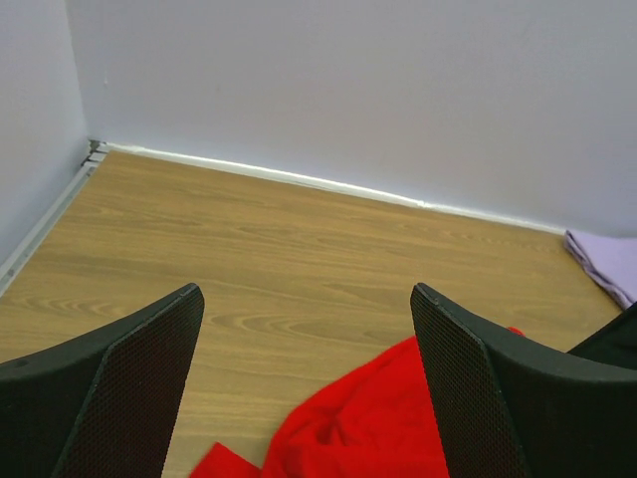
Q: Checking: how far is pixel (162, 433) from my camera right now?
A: The camera is 11.2 cm from pixel (162, 433).
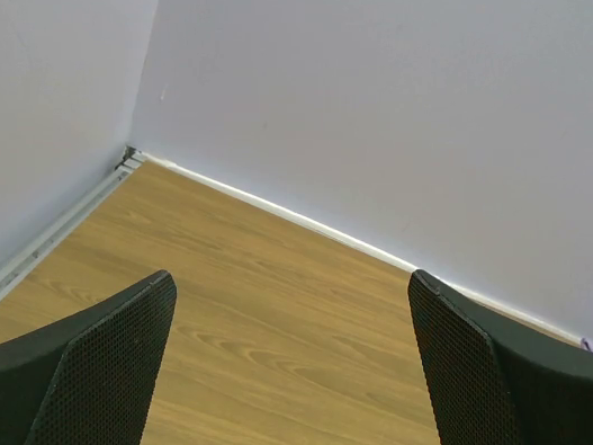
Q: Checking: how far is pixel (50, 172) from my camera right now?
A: The camera is 54.8 cm from pixel (50, 172).
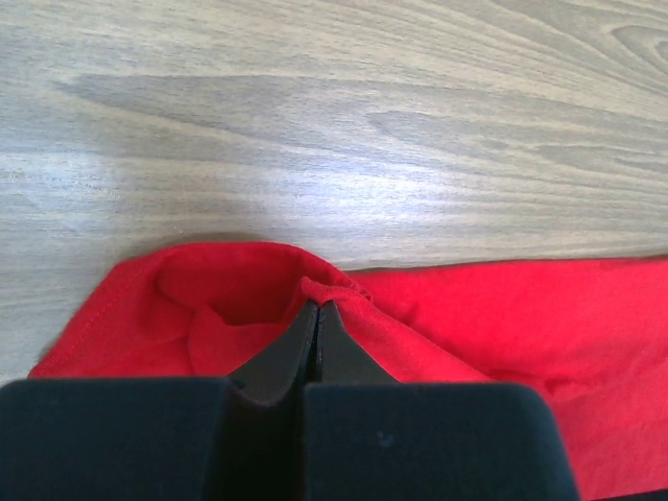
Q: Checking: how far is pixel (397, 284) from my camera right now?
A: The camera is 21.2 cm from pixel (397, 284).
